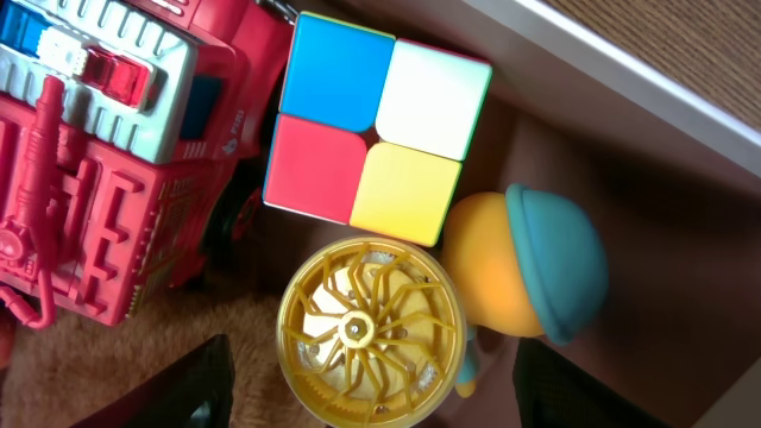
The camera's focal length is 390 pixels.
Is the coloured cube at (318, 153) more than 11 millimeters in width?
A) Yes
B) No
A
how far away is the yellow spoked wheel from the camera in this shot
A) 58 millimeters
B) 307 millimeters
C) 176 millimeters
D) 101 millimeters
D
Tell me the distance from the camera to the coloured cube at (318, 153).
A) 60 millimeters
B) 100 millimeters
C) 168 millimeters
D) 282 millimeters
B
